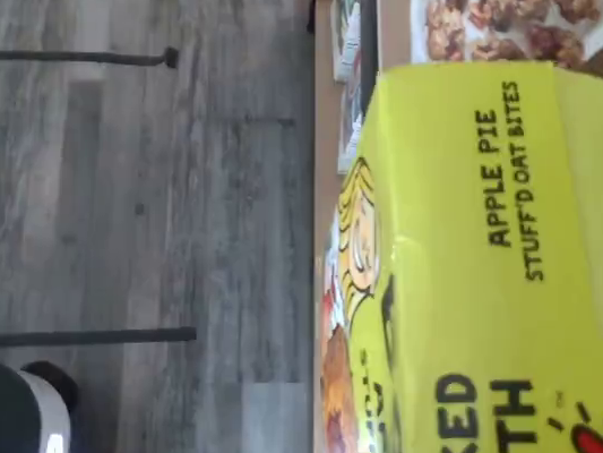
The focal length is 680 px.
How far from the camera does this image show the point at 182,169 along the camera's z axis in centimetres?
109.5

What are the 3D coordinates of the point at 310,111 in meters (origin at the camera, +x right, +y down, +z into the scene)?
(0.015, -0.192, 1.139)

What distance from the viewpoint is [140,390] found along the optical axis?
985mm

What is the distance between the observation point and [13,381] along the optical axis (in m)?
0.66

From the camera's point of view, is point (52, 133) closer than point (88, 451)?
No

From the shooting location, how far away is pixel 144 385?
3.239ft

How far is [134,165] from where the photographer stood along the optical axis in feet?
3.59

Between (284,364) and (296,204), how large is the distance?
9.90 inches

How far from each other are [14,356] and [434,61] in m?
0.87

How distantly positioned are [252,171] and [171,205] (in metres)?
0.14

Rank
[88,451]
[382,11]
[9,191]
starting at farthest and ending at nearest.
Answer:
[9,191]
[88,451]
[382,11]

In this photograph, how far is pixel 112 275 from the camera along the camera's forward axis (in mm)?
1036

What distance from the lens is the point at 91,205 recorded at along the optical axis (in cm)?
107.0

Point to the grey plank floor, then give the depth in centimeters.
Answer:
[121,212], 106.9 centimeters

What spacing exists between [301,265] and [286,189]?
0.420 feet

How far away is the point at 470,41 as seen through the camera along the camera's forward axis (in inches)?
10.92

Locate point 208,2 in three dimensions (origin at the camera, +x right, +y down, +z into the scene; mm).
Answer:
(-162, -390, 1199)

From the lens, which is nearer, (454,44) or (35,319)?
(454,44)
